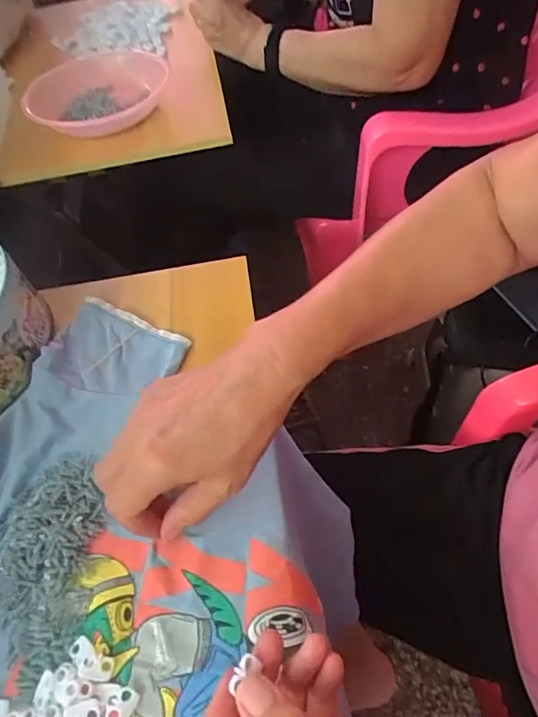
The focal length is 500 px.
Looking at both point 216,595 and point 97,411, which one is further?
point 97,411

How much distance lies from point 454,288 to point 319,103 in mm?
526

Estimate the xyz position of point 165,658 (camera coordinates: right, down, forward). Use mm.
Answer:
(-59, 169, 282)

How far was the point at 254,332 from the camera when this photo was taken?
0.989ft

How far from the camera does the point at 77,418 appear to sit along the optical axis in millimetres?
386

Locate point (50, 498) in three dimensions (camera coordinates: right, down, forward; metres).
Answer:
(-0.148, 0.095, 0.339)

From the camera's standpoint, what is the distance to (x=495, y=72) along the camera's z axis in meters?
0.668

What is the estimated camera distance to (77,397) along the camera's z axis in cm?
39.7

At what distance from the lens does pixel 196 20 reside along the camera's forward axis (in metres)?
0.752

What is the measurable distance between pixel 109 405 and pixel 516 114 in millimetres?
620

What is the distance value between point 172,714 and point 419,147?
66.9 cm

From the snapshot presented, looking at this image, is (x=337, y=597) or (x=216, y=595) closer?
(x=216, y=595)

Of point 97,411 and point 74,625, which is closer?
point 74,625

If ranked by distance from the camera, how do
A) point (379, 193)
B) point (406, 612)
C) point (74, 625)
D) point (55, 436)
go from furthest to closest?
point (379, 193)
point (406, 612)
point (55, 436)
point (74, 625)

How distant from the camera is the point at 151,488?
0.277m

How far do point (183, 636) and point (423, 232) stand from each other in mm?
292

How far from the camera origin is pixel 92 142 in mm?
635

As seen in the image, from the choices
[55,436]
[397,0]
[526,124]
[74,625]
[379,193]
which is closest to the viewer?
[74,625]

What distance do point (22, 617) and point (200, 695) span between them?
0.120 m

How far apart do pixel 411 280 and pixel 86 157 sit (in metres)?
0.502

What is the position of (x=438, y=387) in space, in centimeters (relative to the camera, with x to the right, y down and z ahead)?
(25.5, 4.3, 74.9)

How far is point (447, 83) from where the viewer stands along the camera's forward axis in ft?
2.178

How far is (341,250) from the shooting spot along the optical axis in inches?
33.33
